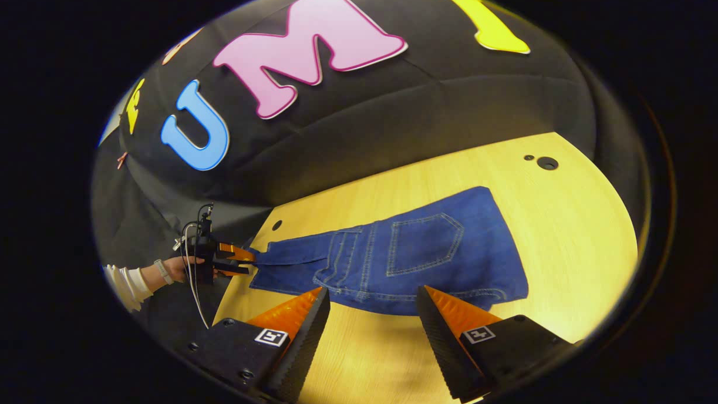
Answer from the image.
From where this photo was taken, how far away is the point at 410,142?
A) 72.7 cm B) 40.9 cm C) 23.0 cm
B

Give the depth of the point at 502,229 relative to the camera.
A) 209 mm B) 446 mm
A

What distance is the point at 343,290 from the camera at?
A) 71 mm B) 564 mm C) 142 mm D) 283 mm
D

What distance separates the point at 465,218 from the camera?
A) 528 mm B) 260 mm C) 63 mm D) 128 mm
B

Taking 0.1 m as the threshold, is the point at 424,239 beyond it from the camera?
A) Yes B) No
A

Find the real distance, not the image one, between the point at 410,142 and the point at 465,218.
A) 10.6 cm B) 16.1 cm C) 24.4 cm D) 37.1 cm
C

